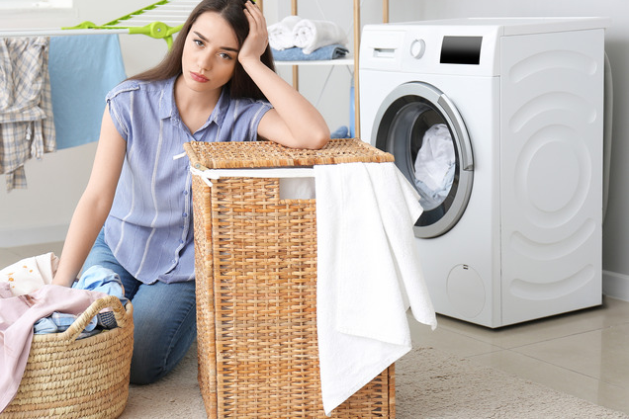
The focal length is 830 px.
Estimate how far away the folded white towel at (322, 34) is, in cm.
290.2
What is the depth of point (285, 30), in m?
2.988
